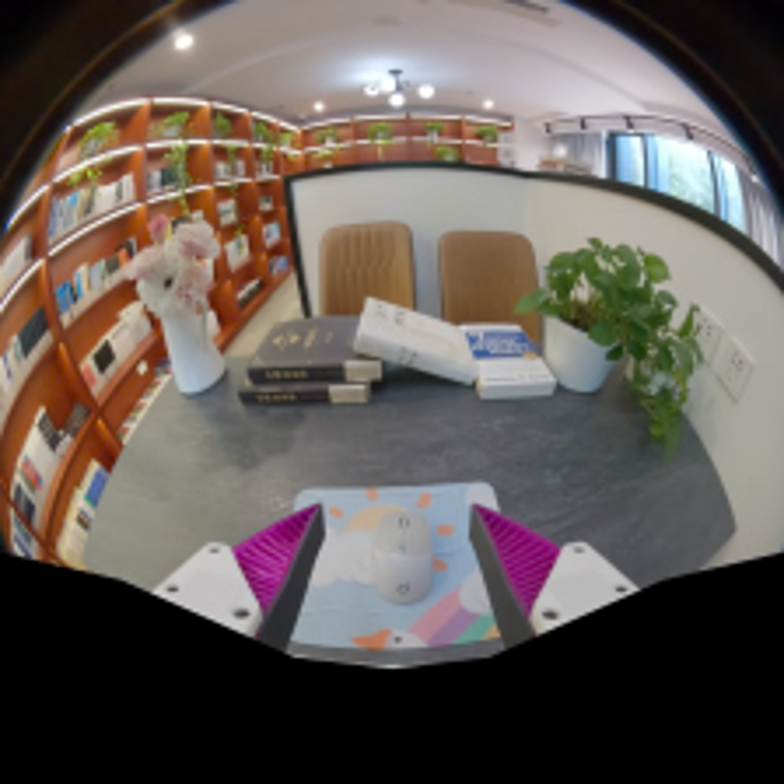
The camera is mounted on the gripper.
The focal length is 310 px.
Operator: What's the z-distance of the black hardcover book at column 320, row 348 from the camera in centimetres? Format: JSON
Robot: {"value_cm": 52.0}
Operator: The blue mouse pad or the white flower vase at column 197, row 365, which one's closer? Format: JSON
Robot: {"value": "blue mouse pad"}
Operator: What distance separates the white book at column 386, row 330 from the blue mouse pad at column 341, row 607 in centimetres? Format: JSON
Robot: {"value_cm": 40.3}
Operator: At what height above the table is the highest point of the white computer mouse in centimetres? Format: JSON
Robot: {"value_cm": 4.1}
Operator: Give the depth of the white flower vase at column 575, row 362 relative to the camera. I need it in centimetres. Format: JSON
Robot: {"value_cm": 45.8}
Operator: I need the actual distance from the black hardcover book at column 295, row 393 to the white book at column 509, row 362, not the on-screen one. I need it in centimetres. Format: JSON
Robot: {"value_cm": 37.8}
